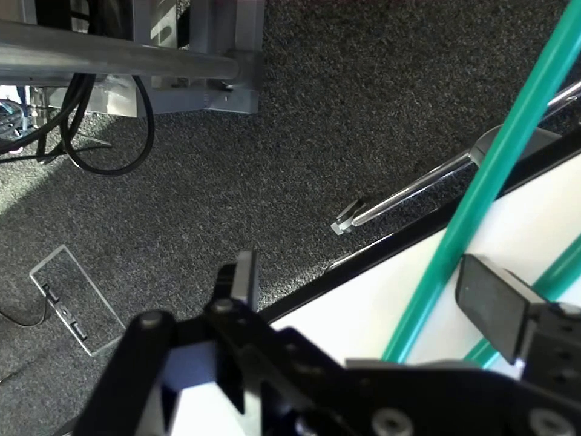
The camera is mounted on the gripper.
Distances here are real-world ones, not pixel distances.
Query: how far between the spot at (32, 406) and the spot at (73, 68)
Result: In the real scene, the spot at (32, 406) and the spot at (73, 68) are separated by 61.7 inches, point to point.
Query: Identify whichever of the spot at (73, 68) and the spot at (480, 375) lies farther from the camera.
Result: Out of the spot at (73, 68) and the spot at (480, 375), the one further from the camera is the spot at (73, 68).
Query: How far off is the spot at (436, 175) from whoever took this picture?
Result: The camera is separated from the spot at (436, 175) by 30.3 inches.
